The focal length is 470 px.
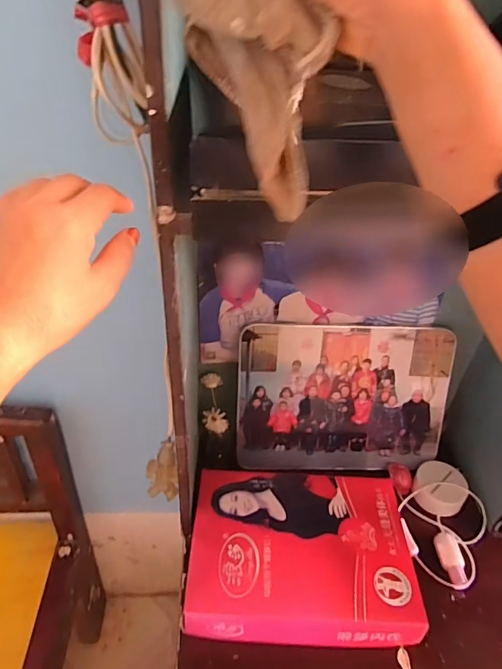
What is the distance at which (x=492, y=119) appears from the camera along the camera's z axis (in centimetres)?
22.6

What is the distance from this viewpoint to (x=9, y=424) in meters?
0.91

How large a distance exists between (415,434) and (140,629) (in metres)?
1.15

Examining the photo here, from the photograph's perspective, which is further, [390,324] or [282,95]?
[390,324]

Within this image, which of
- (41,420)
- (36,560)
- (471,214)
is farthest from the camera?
(36,560)

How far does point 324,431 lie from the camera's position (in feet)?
2.98

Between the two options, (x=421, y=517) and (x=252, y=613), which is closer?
(x=252, y=613)

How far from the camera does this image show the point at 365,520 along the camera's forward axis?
77.7 centimetres

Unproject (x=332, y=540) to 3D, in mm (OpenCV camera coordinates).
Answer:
(129, 326, 739)

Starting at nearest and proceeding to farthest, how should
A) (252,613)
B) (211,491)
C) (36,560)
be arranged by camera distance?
(252,613)
(211,491)
(36,560)

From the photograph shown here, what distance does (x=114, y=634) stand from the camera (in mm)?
1460

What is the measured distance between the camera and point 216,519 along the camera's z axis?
2.504 feet

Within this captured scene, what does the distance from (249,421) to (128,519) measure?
0.66m

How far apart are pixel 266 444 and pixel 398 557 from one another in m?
0.30

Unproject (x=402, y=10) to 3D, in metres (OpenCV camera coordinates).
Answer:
(0.072, -0.154, 0.222)

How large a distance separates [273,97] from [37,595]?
1210 millimetres

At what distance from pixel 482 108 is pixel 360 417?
74.0cm

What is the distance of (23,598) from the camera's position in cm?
106.6

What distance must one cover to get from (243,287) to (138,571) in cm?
101.9

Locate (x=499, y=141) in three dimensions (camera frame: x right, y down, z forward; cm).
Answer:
(12.0, -9.3, 22.6)

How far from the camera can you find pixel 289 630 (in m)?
0.67

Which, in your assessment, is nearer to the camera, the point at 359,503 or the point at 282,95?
the point at 282,95

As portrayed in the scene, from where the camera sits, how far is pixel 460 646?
2.349 feet
